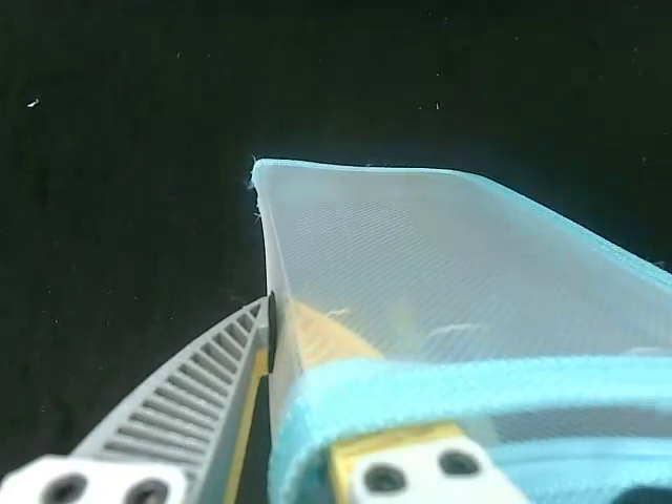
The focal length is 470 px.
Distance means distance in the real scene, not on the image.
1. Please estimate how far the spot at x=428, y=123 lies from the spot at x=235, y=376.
243 mm.
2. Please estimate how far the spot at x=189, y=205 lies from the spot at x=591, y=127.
262 mm.
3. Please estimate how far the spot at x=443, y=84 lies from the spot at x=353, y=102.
61 mm.
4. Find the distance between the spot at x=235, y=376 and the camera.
106 mm.
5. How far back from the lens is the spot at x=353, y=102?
307 mm.
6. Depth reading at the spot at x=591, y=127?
310 mm.
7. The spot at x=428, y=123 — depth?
306 mm.
